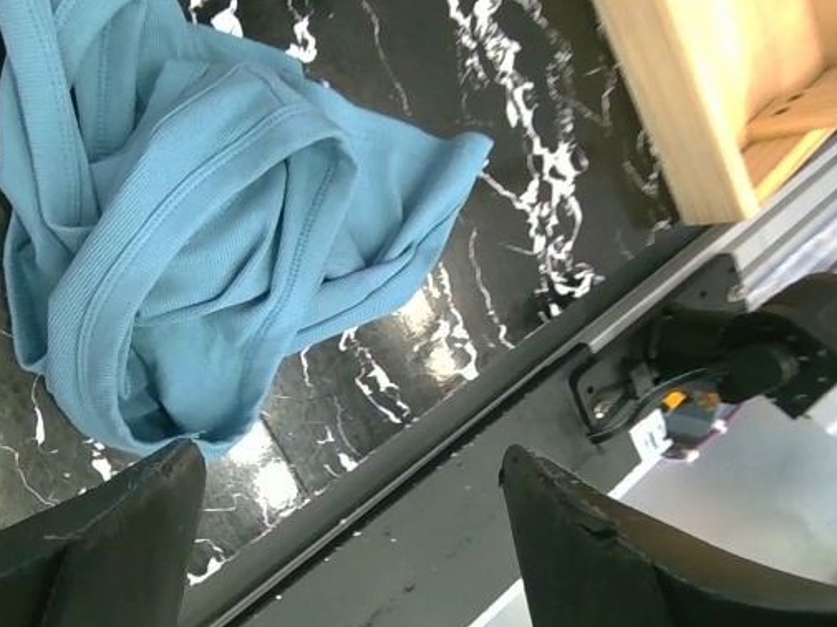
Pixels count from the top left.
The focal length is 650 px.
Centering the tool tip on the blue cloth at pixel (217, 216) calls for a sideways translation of 6.6 centimetres to the left.
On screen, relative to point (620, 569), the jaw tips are higher.
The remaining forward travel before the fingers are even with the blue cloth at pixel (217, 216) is 16.3 centimetres.
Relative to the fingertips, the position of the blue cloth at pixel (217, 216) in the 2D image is higher.
